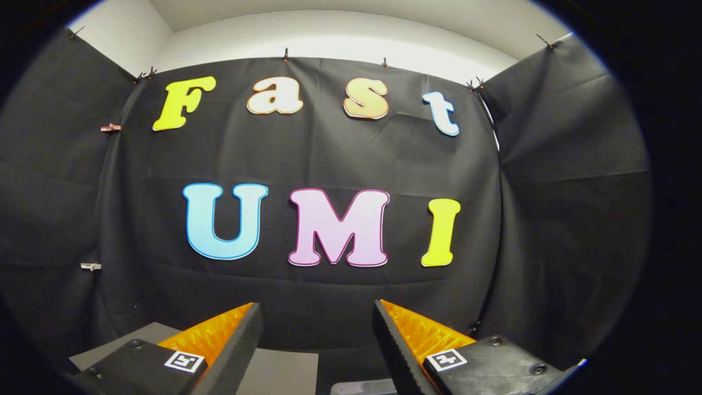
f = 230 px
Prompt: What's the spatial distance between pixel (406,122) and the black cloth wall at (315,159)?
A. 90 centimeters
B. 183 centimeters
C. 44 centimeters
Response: C. 44 centimeters

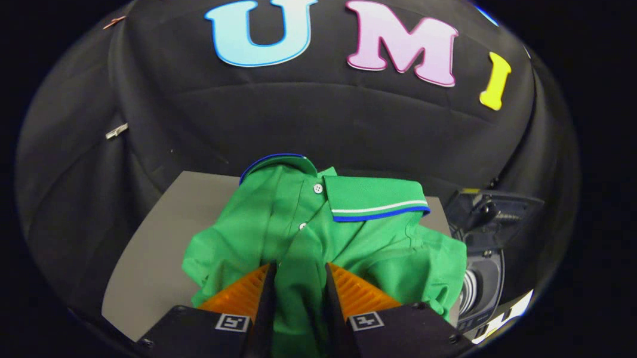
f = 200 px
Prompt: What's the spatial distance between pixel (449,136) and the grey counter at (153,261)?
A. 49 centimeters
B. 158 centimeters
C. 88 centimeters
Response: C. 88 centimeters

